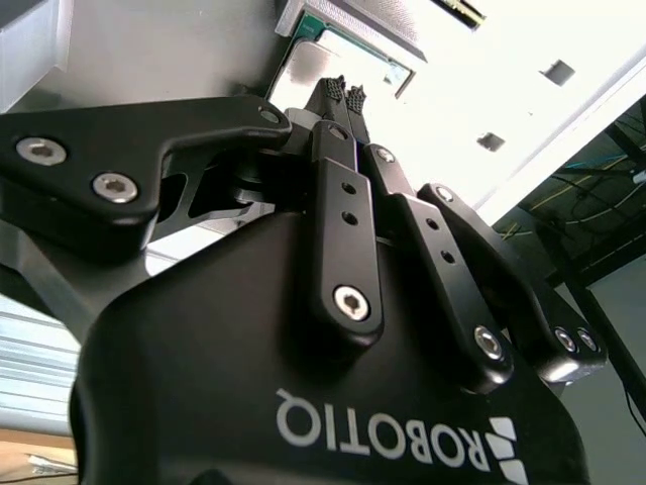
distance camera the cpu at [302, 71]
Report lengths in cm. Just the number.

15.2

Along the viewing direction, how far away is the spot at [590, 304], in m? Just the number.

1.179

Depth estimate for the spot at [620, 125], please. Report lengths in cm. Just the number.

111.5

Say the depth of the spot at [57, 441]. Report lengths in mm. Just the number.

841

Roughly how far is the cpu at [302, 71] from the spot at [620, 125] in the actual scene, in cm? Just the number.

131.3

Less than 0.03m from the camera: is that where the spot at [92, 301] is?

No.

